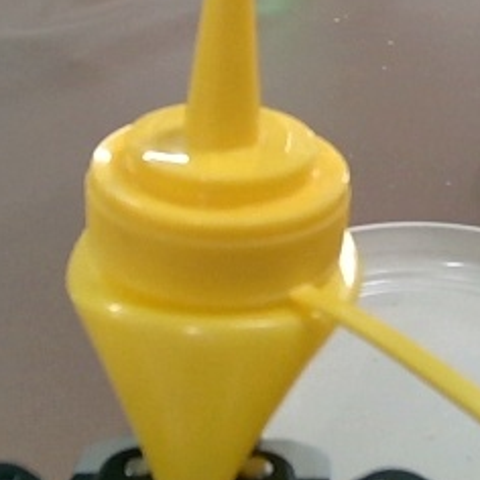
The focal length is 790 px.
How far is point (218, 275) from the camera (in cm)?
10.0
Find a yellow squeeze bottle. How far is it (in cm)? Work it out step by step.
Pixel: (216, 196)
Edge pixels: (87, 210), (330, 328)
Apparent size = √((330 − 87)² + (328 − 210)²) = 270 px
Actual size ≈ 3.6 cm
Distance from the camera = focal length × actual size ÷ apparent size = 790 × 3.6 ÷ 270 = 10.5 cm
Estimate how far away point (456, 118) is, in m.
0.543
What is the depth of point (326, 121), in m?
0.543
